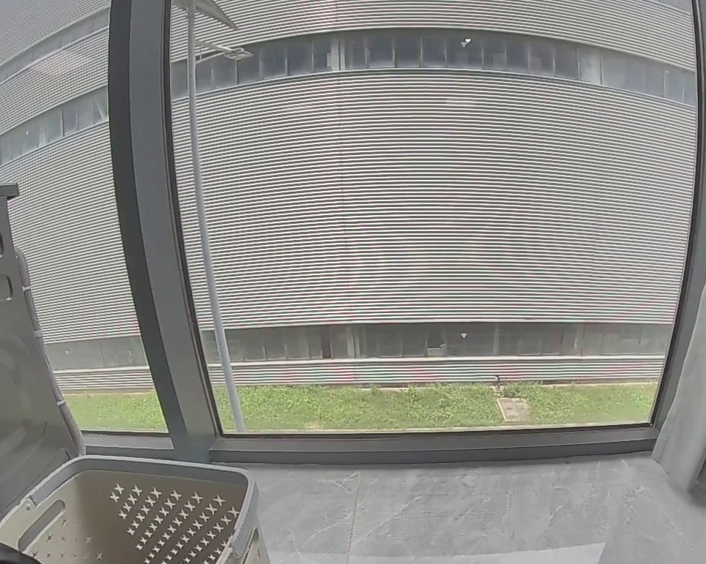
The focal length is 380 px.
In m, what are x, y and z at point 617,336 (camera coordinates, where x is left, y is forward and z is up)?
(-0.770, 0.956, -0.126)

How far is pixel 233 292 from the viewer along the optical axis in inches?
41.66

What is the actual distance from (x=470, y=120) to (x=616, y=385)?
0.880 meters

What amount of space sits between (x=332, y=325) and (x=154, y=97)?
2.510ft

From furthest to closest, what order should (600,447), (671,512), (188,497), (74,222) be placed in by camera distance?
(74,222), (600,447), (671,512), (188,497)

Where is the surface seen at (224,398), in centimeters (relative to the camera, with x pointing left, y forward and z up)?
(40.3, 112.0, -34.2)

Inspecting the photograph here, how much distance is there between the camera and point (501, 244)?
95.9cm

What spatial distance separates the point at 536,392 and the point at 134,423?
132.7 cm

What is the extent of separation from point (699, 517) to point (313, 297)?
118.5 cm

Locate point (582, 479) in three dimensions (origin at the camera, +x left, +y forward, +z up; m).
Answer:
(-0.629, 0.826, -0.516)

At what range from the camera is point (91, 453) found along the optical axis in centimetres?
111.3

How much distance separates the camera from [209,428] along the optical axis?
108.3cm

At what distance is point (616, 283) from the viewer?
934 millimetres

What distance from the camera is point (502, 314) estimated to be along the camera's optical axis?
0.987 meters

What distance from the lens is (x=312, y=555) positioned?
68.3 cm

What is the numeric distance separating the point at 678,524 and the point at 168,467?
1.119m

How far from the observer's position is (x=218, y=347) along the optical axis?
3.541 ft

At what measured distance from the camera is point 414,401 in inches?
41.67

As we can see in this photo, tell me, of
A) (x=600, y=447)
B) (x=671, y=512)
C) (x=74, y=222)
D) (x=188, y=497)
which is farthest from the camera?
(x=74, y=222)

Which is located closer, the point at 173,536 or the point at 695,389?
the point at 173,536

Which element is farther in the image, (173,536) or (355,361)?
(355,361)

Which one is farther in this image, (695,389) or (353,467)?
(353,467)

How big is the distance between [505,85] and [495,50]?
0.094 meters
